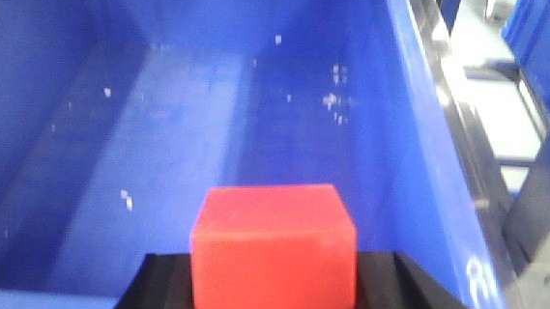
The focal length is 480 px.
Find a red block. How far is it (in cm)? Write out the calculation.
Position in the image: (274, 278)
Opposite edges: (193, 284), (356, 279)
Apparent size = √((356 - 193)² + (284 - 279)²) = 163 px
Physical size ≈ 3.4 cm
Depth = focal length × physical size / apparent size = 480 × 3.4 / 163 = 10.0 cm
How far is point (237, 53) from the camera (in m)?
0.61
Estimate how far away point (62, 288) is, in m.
0.37
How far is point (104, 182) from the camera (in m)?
0.44
